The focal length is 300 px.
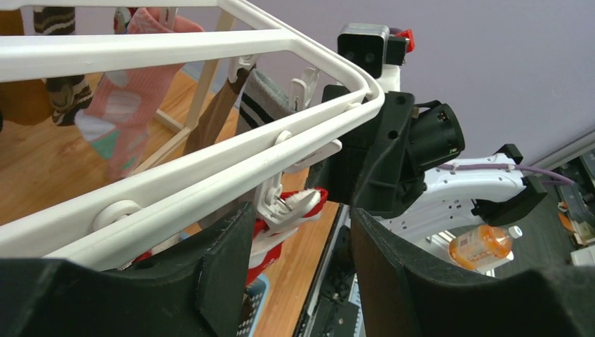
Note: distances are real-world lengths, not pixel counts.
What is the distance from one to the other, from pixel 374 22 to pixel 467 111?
0.960 feet

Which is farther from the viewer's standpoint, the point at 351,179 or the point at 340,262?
the point at 340,262

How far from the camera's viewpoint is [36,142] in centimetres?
54.5

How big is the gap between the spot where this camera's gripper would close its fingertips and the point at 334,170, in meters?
0.121

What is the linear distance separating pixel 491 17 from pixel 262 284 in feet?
2.129

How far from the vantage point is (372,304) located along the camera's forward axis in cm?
9.7

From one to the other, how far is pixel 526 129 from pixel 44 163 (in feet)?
3.209

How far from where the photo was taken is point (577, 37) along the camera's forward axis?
0.550 metres

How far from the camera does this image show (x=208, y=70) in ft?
1.858

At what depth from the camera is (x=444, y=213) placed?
51.6 cm

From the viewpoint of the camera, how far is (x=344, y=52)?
0.269 m

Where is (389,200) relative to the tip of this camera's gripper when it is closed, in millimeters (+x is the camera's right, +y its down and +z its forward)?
(71, 5, 94)

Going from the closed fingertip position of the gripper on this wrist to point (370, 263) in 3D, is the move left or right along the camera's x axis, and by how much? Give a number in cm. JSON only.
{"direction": "right", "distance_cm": 2.3}

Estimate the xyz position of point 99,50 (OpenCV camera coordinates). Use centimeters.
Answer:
(-8.8, -5.2, 13.0)

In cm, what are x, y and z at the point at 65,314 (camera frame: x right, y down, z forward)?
(-2.9, 1.7, 3.6)

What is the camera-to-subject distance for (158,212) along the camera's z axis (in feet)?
0.320

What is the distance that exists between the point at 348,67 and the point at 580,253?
388.3 centimetres

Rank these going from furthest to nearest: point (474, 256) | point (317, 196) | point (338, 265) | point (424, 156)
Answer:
point (474, 256), point (338, 265), point (424, 156), point (317, 196)

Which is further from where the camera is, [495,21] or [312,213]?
[495,21]

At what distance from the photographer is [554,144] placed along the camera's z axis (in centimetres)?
67.8

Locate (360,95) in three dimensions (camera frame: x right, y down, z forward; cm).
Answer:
(4.1, -5.4, 21.5)

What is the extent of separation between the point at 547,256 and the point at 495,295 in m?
3.632

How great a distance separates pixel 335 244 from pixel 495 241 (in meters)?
0.476

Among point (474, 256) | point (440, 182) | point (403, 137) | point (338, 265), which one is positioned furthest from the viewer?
point (474, 256)

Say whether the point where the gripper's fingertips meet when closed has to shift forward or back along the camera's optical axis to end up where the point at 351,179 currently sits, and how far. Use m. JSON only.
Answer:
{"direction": "forward", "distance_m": 0.111}

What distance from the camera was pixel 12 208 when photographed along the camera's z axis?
477 mm

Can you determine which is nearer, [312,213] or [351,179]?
[312,213]
